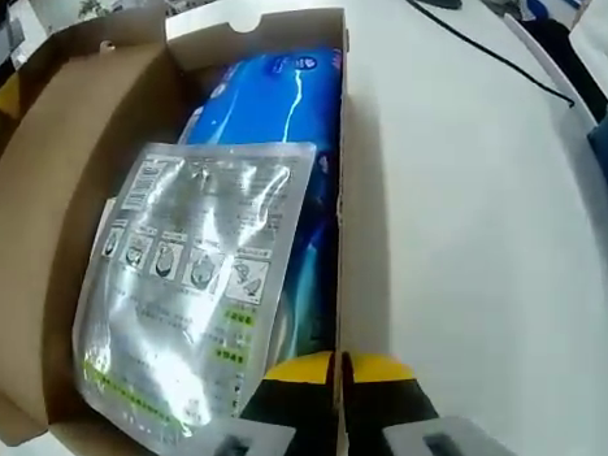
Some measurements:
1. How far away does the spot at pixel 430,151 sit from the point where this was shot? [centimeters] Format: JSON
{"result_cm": 19.3}
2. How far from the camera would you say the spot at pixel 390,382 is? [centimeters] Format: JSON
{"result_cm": 7.7}
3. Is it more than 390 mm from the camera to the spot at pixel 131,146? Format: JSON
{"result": false}
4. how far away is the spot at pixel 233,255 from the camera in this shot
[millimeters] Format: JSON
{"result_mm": 110}
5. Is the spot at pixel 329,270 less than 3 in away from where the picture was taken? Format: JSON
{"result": false}
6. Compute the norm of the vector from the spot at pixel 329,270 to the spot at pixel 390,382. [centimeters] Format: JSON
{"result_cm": 5.6}
